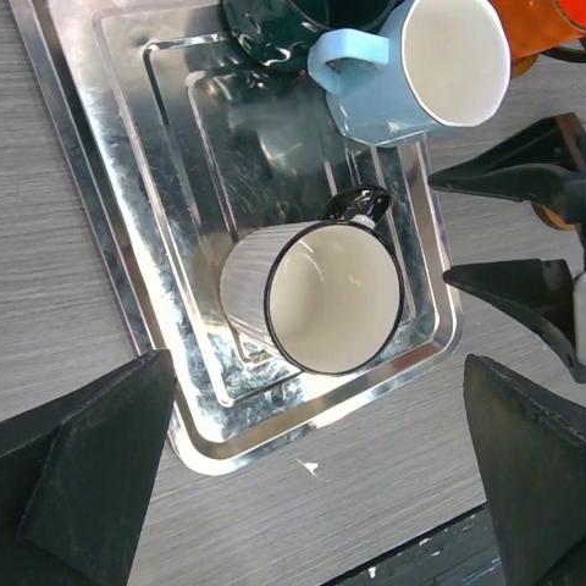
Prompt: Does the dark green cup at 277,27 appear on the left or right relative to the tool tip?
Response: Hmm, left.

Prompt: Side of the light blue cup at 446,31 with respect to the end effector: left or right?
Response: Right, judging by the image.

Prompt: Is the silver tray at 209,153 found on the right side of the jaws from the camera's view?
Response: no

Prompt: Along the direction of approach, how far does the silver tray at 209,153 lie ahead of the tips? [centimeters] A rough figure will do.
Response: It's 22 cm.

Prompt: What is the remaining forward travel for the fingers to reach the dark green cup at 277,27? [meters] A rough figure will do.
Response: I'd say 0.24 m.

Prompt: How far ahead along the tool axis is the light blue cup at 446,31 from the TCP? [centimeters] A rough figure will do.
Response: The light blue cup at 446,31: 26 cm.

